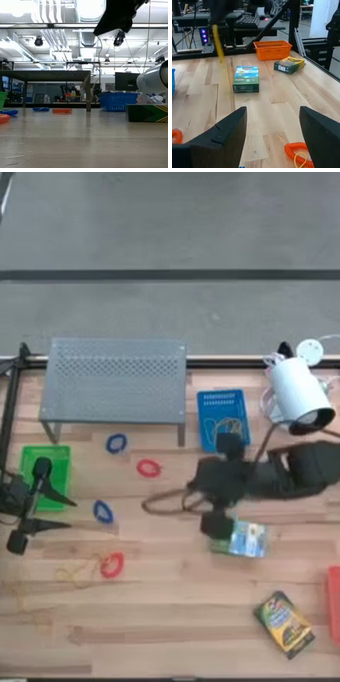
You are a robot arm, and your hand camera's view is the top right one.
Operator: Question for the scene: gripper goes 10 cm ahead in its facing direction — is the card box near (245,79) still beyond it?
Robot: Yes
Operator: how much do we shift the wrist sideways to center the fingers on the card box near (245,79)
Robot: Left: 0.053 m
